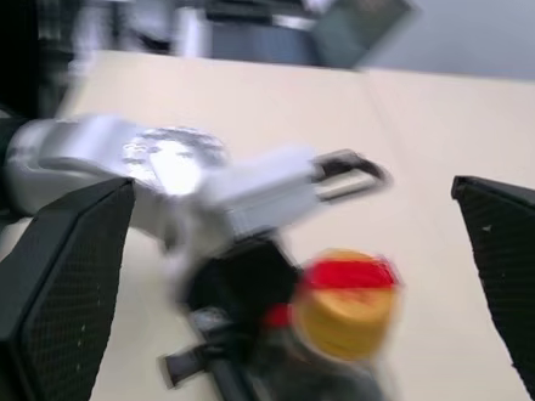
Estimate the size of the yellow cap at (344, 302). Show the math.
Physical size ≈ 3.3 cm
Endpoints: (326, 353), (362, 254)
Apparent size = sqrt((362 - 326)^2 + (353 - 254)^2) = 105 px
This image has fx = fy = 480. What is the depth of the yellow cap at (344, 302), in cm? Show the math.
Depth = focal length * physical size / apparent size = 480 * 3.3 / 105 = 15.1 cm
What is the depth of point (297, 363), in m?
0.17
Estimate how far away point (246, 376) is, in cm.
19.1
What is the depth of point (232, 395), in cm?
18.8
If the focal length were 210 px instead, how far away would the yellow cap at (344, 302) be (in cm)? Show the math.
Depth = focal length * physical size / apparent size = 210 * 3.3 / 105 = 6.6 cm
